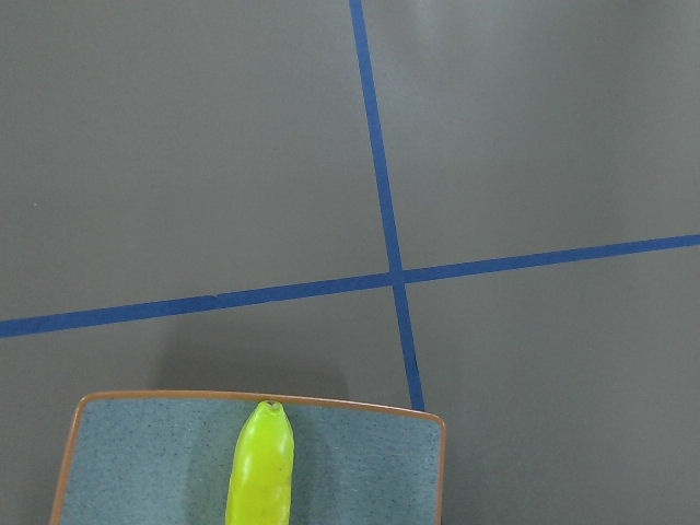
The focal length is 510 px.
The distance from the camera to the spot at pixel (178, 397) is 27.6 cm.
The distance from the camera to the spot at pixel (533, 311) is 41.6 cm.
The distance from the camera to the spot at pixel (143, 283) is 33.5 cm.
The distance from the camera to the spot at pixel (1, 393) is 30.6 cm.
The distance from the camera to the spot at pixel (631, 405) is 43.2 cm.
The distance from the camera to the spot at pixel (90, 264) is 32.8 cm.
